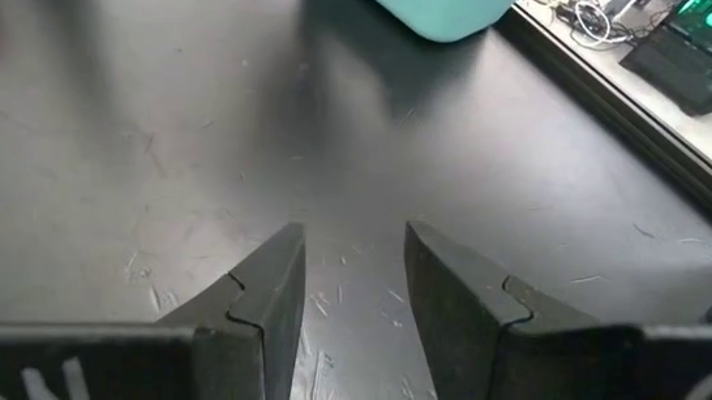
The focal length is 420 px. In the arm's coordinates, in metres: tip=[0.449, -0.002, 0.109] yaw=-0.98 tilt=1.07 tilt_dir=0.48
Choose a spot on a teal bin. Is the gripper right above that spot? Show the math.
Teal bin: pixel (449, 4)
Going straight down, the gripper lands at: (293, 360)
Error right in the image ~ 0.110 m
Error up in the image ~ 0.263 m
Image right, in the arm's axes = (cos(yaw), sin(yaw)) = (cos(-0.98), sin(-0.98)) = (0.557, -0.830)
Image up, in the arm's axes = (-sin(yaw), cos(yaw)) = (0.830, 0.557)
Move = error right * image right + error up * image up = 0.110 * (0.557, -0.830) + 0.263 * (0.830, 0.557) = (0.280, 0.055) m
Target = tip + move = (0.449, -0.002) + (0.280, 0.055) = (0.729, 0.053) m
Length of the move = sqrt(0.280**2 + 0.055**2) = 0.285 m
Lined up (within 0.02 m)? 0.285 >= 0.02, so no
